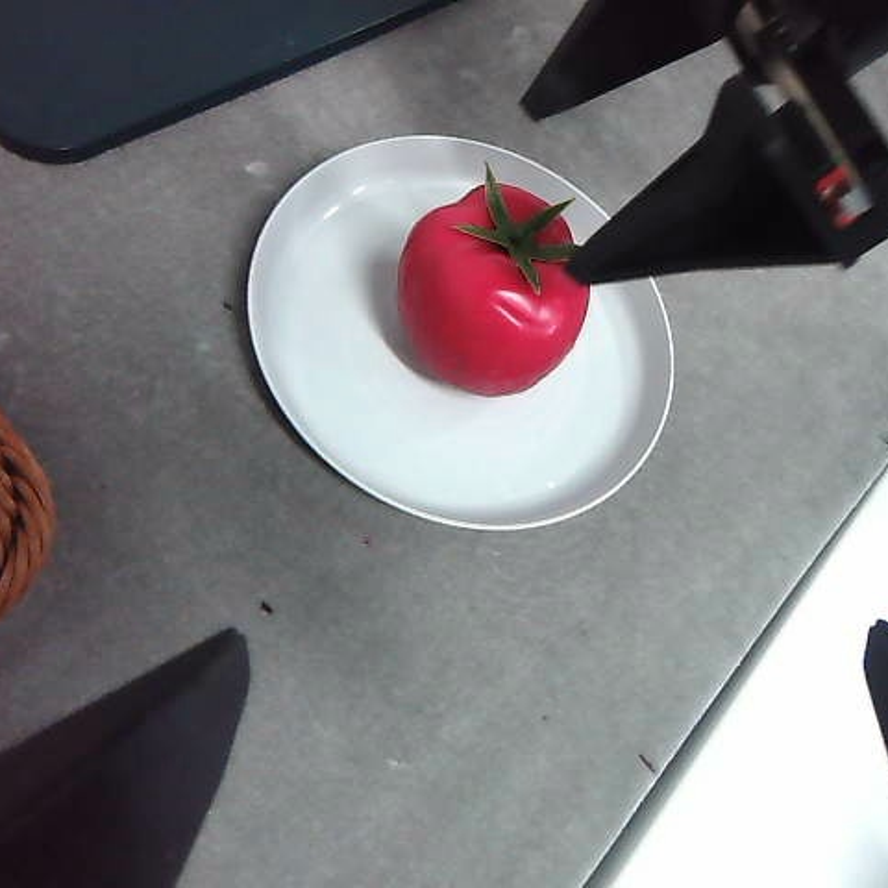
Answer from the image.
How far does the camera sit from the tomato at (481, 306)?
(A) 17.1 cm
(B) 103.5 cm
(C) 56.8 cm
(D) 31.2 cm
D
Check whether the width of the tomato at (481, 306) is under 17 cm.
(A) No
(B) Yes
B
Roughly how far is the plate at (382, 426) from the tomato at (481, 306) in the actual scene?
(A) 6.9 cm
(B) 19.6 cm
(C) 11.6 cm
A
